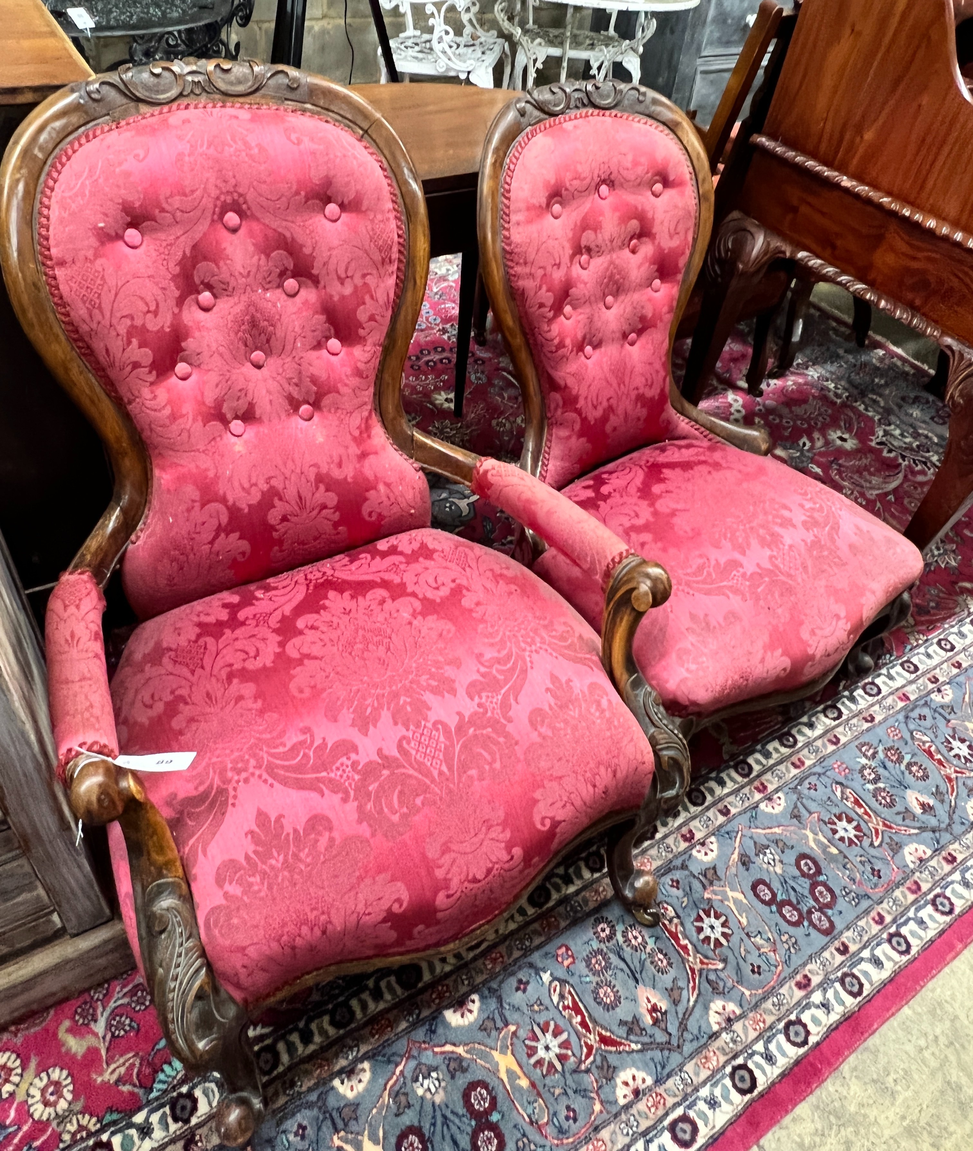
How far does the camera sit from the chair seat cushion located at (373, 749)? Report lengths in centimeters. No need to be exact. 95 cm
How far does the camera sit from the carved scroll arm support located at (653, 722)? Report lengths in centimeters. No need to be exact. 107 cm
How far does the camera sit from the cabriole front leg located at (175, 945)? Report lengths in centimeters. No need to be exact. 86 cm
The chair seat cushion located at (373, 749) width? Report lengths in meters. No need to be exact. 0.51 m
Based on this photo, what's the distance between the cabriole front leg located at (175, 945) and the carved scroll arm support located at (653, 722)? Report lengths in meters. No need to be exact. 0.53 m
